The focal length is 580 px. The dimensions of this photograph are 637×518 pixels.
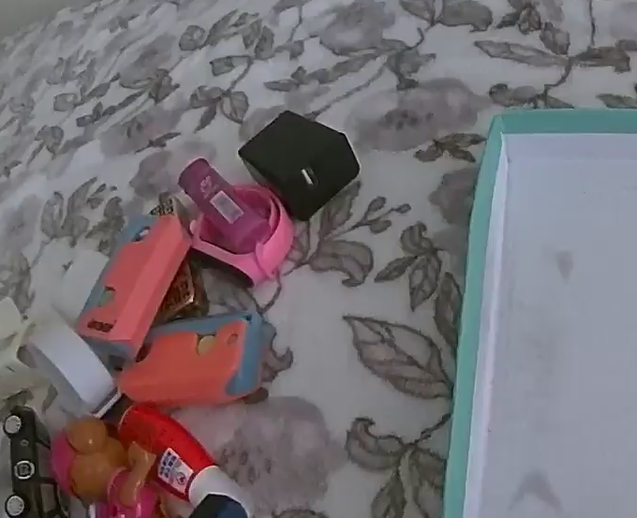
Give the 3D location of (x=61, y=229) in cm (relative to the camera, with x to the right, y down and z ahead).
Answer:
(-18.9, -2.5, 39.0)

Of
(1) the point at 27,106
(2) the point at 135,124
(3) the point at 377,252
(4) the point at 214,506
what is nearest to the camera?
(4) the point at 214,506

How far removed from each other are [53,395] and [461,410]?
240mm

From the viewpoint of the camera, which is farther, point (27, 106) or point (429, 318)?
point (27, 106)

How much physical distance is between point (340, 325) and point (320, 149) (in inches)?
3.47

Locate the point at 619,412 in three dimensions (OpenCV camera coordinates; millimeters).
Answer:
(109, 56, 184)

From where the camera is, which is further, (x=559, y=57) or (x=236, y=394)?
(x=559, y=57)

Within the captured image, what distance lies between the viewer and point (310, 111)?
1.151 ft

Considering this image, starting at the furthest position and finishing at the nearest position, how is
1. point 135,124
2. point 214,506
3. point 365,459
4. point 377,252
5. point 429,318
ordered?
1. point 135,124
2. point 377,252
3. point 429,318
4. point 365,459
5. point 214,506

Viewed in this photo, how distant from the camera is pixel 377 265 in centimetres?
26.6

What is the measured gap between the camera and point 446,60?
334mm

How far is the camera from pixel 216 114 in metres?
0.388

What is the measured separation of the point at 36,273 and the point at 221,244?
0.176 metres

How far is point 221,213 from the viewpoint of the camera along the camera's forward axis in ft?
0.943

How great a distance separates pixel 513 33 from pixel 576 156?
120 millimetres

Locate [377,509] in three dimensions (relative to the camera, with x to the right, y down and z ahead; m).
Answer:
(0.019, 0.094, 0.204)

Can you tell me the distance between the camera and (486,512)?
18.5 centimetres

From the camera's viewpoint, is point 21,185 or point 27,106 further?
point 27,106

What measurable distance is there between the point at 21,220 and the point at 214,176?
0.220 m

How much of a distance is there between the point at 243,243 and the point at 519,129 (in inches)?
5.48

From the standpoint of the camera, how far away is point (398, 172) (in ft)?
0.966

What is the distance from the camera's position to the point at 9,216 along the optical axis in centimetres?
43.8

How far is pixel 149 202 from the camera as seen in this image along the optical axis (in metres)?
0.362
